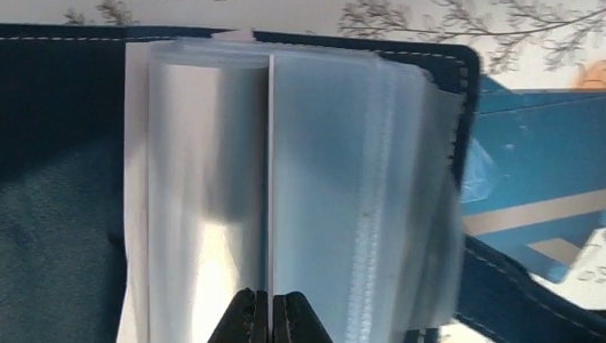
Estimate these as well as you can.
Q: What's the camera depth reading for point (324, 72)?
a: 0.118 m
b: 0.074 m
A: a: 0.118 m
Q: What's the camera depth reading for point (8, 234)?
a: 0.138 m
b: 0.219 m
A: a: 0.138 m
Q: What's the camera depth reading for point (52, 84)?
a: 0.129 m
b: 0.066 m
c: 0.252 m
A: a: 0.129 m
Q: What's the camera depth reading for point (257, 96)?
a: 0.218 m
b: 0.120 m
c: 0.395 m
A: b: 0.120 m
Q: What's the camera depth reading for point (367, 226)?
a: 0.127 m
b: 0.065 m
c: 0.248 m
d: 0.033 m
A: a: 0.127 m
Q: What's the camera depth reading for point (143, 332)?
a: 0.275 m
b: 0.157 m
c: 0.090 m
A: b: 0.157 m
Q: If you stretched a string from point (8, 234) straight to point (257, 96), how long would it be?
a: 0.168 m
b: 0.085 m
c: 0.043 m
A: b: 0.085 m
